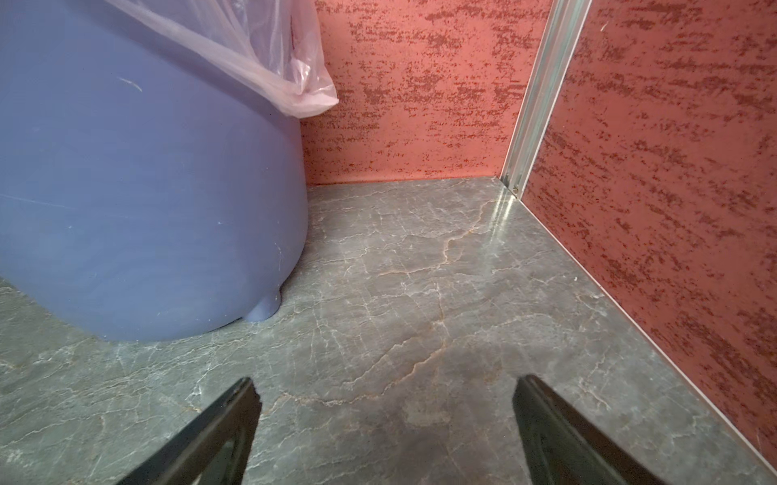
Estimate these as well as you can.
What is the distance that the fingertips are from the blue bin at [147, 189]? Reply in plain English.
The separation between the fingertips and the blue bin at [147, 189] measures 14 cm.

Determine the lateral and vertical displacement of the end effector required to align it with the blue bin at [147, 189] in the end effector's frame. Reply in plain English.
Aligning the claw with the blue bin at [147, 189] in gripper coordinates takes 12 cm left and 5 cm up.

